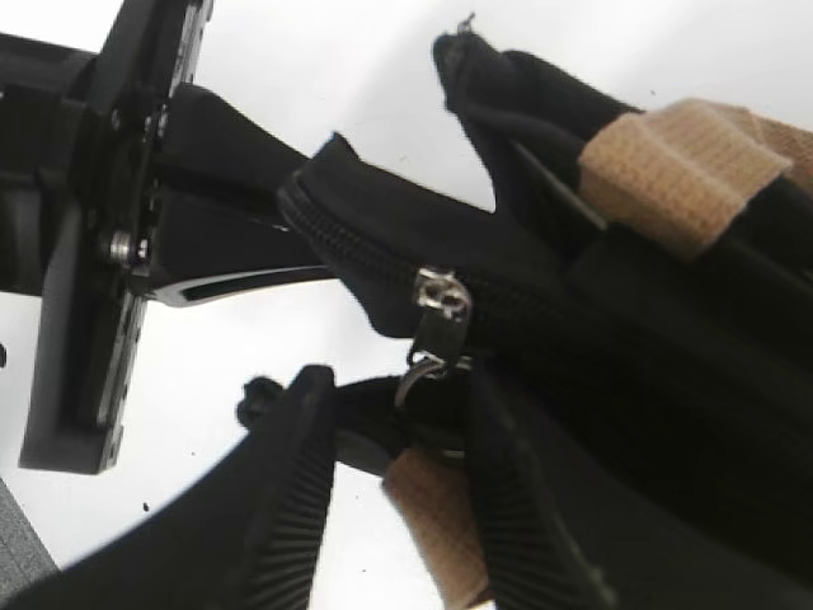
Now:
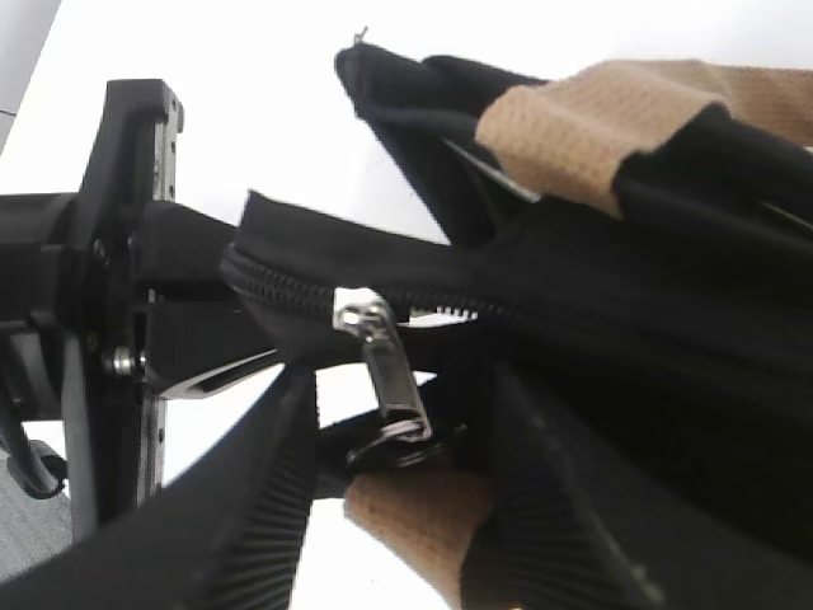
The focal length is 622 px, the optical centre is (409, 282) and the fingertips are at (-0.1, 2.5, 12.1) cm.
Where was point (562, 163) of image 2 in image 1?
[670, 206]
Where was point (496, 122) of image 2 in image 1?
[607, 148]
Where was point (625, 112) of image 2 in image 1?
[711, 160]
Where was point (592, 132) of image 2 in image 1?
[705, 182]
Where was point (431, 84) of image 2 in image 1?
[512, 83]
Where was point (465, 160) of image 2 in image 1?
[530, 165]
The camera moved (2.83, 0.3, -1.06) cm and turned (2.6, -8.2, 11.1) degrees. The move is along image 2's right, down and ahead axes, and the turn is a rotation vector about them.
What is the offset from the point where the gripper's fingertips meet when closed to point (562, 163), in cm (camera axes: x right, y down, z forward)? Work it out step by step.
In image 1: (670, 206)
Lens distortion: small
Without the rotation = (670, 206) rotated by (-2.6, 8.2, -11.1) degrees = (761, 169)
Disparity in x = 761 - 562 = 199 px
Pixels from centre = 761 - 409 = 352 px
Depth = (focal length * move right - pixels from centre * move ahead) / disparity = (622 * 2.83 - 352 * (-1.06)) / 199 = (1760.26 - (-373.12)) / 199 = 2133.38 / 199 = 10.7 cm
Right of the camera = (x - centre x) * depth / focal length = (562 - 409) * 10.7 / 622 = 2.6 cm
Down from the camera = (y - centre y) * depth / focal length = (163 - 282) * 10.7 / 622 = -2.0 cm
Offset = (right, down, depth) - fingertips = (2.6, -2.0, 10.7) - (-0.1, 2.5, 12.1) = (2.7, -4.5, -1.4) cm
Between the fingers? no
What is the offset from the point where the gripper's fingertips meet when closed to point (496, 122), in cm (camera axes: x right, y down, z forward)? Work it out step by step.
In image 1: (607, 148)
Lens distortion: small
Without the rotation = (607, 148) rotated by (-2.6, 8.2, -11.1) degrees = (678, 125)
Disparity in x = 678 - 496 = 182 px
Pixels from centre = 678 - 409 = 269 px
Depth = (focal length * move right - pixels from centre * move ahead) / disparity = (622 * 2.83 - 269 * (-1.06)) / 182 = (1760.26 - (-285.14)) / 182 = 2045.4 / 182 = 11.2 cm
Right of the camera = (x - centre x) * depth / focal length = (496 - 409) * 11.2 / 622 = 1.6 cm
Down from the camera = (y - centre y) * depth / focal length = (122 - 282) * 11.2 / 622 = -2.9 cm
Offset = (right, down, depth) - fingertips = (1.6, -2.9, 11.2) - (-0.1, 2.5, 12.1) = (1.7, -5.4, -0.9) cm
Between the fingers? no
